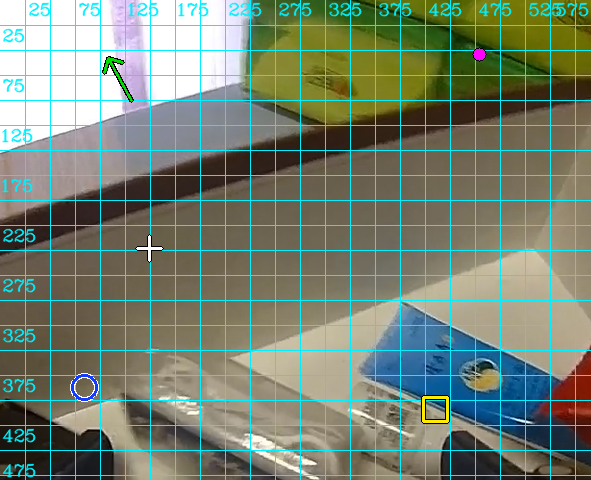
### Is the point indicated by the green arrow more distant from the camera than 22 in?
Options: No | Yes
Yes

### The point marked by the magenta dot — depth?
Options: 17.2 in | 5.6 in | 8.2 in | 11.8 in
11.8 in

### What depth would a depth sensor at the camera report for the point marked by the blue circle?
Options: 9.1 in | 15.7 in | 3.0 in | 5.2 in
9.1 in

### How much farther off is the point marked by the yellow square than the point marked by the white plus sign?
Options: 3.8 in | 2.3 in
2.3 in

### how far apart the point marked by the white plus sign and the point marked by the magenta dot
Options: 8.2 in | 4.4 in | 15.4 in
8.2 in

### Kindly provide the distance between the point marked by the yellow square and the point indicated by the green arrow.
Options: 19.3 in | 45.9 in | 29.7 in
45.9 in

